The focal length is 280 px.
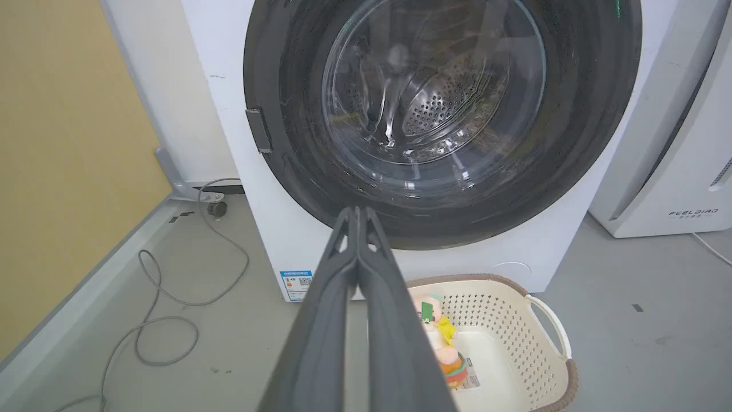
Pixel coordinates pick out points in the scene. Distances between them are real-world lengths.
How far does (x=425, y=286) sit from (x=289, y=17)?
0.483m

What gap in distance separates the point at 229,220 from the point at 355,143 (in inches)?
29.14

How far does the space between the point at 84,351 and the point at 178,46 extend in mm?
846

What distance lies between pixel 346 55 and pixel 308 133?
4.61 inches

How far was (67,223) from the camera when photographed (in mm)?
674

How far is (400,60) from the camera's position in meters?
0.389

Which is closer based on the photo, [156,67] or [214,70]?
[214,70]

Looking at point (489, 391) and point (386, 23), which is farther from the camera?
point (489, 391)

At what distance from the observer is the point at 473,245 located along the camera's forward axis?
1.771ft

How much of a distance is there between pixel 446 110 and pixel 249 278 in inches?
26.29

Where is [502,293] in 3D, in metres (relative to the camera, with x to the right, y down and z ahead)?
(0.269, 0.183, 0.534)

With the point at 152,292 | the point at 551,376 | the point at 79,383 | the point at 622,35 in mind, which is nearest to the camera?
the point at 622,35

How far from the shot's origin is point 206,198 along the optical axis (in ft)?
3.396

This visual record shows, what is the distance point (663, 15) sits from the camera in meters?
0.311

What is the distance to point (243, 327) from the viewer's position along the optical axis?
65.8cm

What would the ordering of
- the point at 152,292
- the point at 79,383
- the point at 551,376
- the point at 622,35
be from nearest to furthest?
the point at 622,35 → the point at 551,376 → the point at 79,383 → the point at 152,292

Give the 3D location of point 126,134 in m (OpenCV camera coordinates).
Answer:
(-0.725, -0.199, 0.830)

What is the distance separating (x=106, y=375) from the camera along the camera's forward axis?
0.580 metres

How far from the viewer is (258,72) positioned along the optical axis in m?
0.342

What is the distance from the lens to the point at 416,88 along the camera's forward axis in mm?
416

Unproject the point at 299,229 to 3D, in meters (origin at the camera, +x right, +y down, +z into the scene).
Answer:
(-0.118, 0.057, 0.522)

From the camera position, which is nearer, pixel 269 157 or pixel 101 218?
pixel 269 157

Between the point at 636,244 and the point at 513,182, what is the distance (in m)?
0.665
